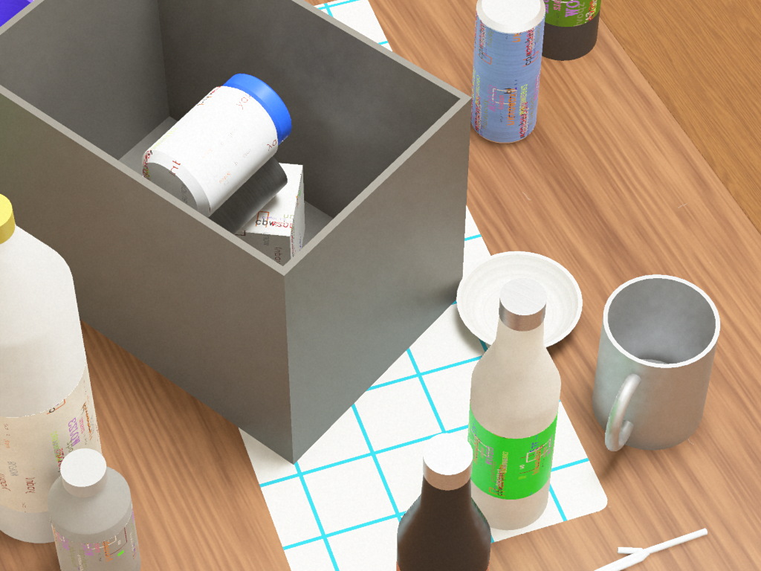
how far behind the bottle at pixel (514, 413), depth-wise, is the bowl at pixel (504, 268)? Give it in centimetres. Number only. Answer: 24
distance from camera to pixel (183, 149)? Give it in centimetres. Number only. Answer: 154
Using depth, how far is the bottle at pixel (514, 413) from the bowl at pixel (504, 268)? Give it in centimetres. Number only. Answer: 26
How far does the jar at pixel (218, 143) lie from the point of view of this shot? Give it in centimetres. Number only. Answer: 155
